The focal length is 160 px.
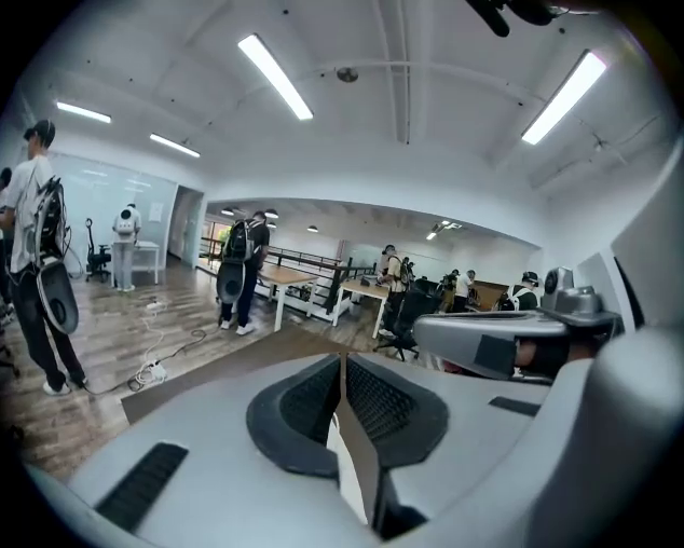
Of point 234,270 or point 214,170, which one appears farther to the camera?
point 214,170

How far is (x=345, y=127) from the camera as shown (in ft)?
8.037

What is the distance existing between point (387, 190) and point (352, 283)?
173.9 cm

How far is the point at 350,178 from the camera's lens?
2.621 m

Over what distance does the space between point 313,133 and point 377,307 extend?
445.1 cm

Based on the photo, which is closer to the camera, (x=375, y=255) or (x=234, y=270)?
(x=234, y=270)

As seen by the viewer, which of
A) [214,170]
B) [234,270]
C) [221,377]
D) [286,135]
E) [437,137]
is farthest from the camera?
[214,170]

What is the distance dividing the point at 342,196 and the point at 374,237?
3169 mm

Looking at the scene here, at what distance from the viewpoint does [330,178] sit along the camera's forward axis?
8.953 ft

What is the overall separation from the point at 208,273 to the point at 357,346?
4457 mm

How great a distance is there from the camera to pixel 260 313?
249.5cm

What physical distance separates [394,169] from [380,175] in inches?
10.07

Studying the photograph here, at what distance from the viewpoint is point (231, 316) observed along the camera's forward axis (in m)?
1.860

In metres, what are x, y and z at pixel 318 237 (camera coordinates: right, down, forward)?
(-0.826, -1.290, 5.663)

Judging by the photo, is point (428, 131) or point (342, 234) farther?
point (342, 234)

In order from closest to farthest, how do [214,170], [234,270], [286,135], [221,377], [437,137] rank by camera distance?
1. [221,377]
2. [234,270]
3. [437,137]
4. [286,135]
5. [214,170]

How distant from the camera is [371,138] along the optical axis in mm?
2419

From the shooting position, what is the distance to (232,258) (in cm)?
165.5

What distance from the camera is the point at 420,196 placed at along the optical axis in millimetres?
2300

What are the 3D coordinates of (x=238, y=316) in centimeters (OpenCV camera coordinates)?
(-129.9, 54.1, 182.0)

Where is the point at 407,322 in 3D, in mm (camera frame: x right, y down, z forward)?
(793, 586, 1858)

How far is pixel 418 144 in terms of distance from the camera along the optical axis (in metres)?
2.196

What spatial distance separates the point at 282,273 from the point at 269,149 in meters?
3.103
